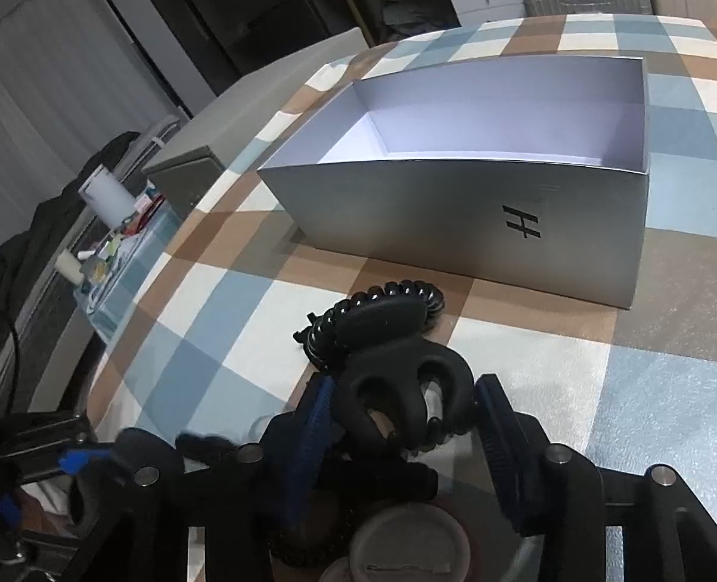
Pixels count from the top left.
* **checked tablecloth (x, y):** [694, 349]
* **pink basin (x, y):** No pink basin in this image
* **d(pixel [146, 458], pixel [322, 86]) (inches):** 20.2
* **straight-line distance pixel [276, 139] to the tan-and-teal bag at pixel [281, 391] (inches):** Not in view
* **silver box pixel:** [455, 224]
